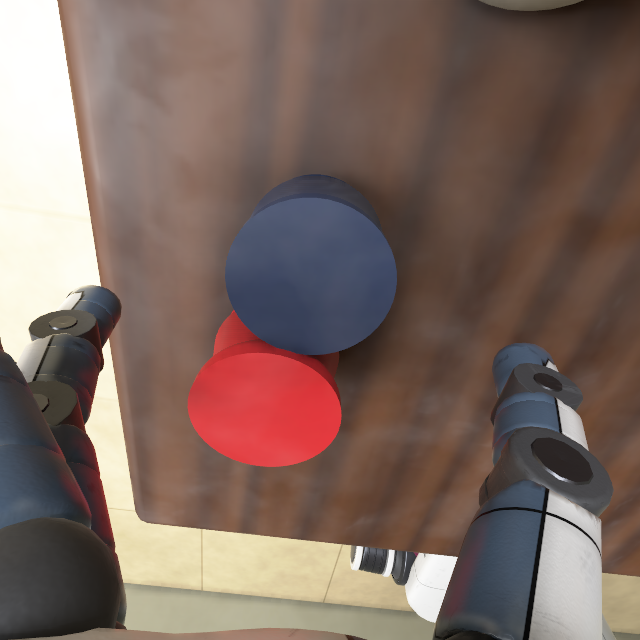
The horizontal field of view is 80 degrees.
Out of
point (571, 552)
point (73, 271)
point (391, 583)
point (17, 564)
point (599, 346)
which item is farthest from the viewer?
point (391, 583)

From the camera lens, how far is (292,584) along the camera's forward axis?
1814mm

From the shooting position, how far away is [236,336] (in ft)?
0.512

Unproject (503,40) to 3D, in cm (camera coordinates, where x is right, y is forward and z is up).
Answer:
(6.4, 13.3, 9.8)

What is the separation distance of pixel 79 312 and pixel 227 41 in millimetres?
106

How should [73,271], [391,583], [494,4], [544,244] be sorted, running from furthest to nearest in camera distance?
[391,583]
[73,271]
[544,244]
[494,4]

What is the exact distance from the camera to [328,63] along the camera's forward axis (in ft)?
0.451

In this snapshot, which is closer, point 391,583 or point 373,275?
point 373,275

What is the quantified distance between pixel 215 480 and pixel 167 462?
0.034 m

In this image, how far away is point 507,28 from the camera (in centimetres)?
13.1

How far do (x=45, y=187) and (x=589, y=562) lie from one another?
114.8cm

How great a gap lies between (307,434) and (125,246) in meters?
0.118

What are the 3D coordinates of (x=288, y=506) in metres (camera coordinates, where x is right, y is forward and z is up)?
(-0.022, 0.270, -0.132)

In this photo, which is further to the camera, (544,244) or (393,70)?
(544,244)

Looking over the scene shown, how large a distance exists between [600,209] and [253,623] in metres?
2.226

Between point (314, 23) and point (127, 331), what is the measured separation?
0.160m

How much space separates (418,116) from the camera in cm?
14.5

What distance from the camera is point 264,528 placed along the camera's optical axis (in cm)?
28.4

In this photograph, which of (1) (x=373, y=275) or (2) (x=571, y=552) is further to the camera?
(1) (x=373, y=275)

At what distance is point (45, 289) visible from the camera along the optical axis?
1043 mm

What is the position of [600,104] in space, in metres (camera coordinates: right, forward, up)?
(0.105, 0.142, 0.080)

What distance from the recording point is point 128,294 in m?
0.187

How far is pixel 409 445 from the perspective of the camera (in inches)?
9.29
